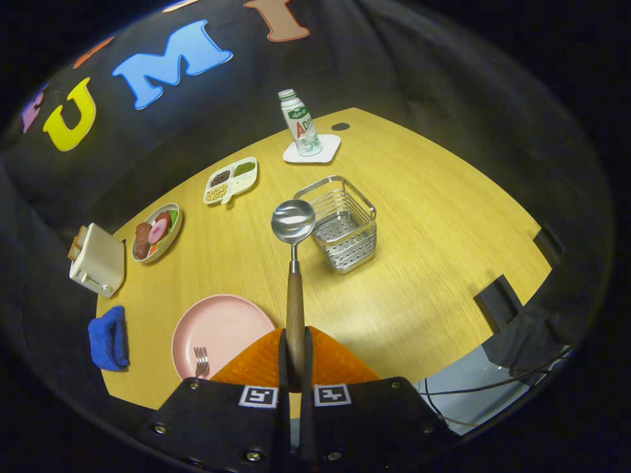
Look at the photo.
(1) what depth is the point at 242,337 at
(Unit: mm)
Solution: About 271 millimeters
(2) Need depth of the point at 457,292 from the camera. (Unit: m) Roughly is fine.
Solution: About 0.24 meters
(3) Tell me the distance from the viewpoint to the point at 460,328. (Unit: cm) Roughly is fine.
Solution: About 21 centimeters
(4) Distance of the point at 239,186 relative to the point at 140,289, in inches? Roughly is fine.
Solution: About 16 inches
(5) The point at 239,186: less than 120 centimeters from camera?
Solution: Yes
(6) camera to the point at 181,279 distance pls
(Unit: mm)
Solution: About 382 millimeters
